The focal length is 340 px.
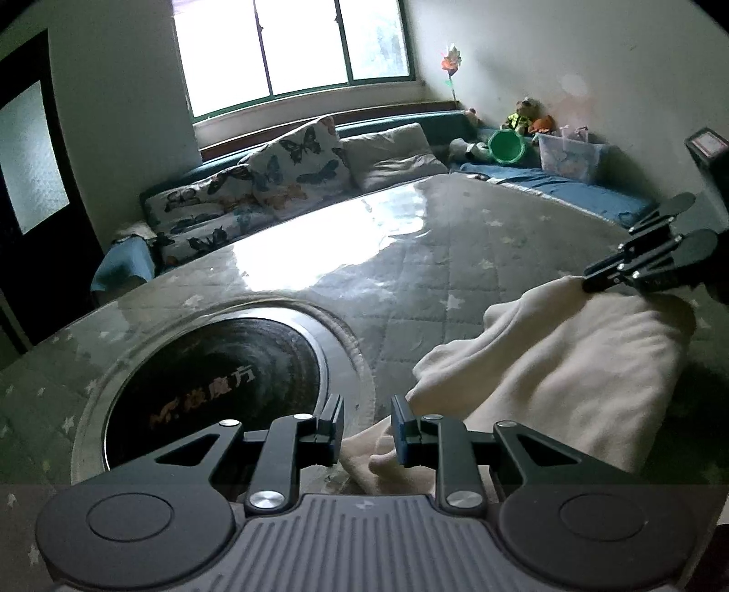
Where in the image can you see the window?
(291, 46)

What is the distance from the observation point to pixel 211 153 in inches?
72.08

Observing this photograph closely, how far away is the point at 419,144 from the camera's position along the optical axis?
1.969 meters

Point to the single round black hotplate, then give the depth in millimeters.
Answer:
(213,378), 293 millimeters

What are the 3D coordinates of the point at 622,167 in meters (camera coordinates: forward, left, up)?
(1.474, -1.543, 0.930)

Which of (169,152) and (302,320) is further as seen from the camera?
(169,152)

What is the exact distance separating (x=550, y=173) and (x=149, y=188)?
2.367m

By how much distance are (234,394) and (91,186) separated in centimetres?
199.9

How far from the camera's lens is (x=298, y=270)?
0.433 m

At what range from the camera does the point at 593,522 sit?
0.045 metres

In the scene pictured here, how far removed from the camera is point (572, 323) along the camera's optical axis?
24.0cm

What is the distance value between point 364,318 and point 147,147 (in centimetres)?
193.2

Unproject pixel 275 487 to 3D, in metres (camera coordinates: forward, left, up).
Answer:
(0.063, 0.019, -0.035)

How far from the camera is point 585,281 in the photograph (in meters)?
0.273

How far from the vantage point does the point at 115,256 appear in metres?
1.102

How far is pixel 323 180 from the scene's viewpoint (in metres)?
1.780

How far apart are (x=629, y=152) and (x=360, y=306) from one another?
211.0 cm

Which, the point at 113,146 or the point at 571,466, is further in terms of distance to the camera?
the point at 113,146

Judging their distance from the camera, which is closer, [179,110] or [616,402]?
[616,402]
